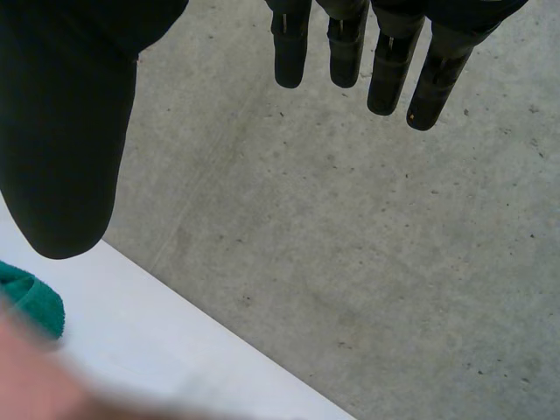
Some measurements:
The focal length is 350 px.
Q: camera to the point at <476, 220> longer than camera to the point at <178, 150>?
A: no
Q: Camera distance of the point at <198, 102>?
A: 70.2 centimeters
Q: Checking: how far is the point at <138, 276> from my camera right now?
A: 69.5 centimeters
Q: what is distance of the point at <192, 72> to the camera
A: 70.2 centimeters
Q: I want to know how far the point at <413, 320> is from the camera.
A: 64.0 centimeters
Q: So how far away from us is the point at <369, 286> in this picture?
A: 65.2 centimeters
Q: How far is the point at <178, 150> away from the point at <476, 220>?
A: 58.8 centimeters
